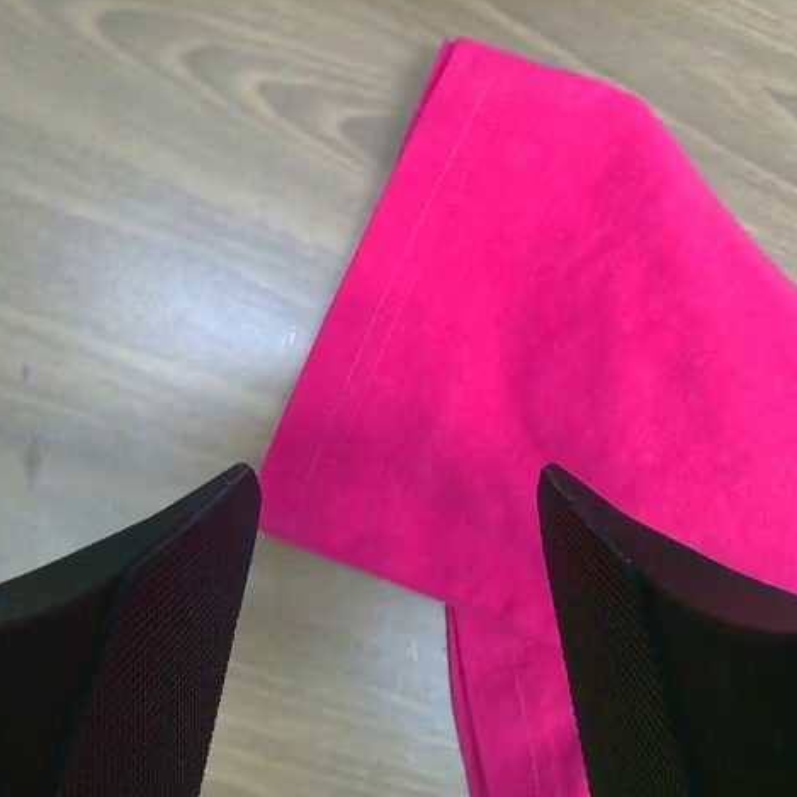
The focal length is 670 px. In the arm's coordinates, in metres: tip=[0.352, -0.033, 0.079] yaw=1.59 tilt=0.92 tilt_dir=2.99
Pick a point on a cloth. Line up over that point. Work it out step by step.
Cloth: at (556, 299)
Spot straight below the gripper: (360, 463)
Gap right in the image: about 0.061 m
Gap up in the image: about 0.051 m
Image right, in the arm's axes = (cos(yaw), sin(yaw)) = (cos(1.59), sin(1.59)) = (-0.019, 1.000)
Image up, in the arm's axes = (-sin(yaw), cos(yaw)) = (-1.000, -0.019)
Move = gap right * image right + gap up * image up = 0.061 * (-0.019, 1.000) + 0.051 * (-1.000, -0.019) = (-0.052, 0.060) m
Goal = tip + move = (0.352, -0.033) + (-0.052, 0.060) = (0.300, 0.027) m
Distance to move = sqrt((-0.052)^2 + 0.060^2) = 0.079 m
Lined up before the move (within 0.02 m)? 0.079 >= 0.02, so no
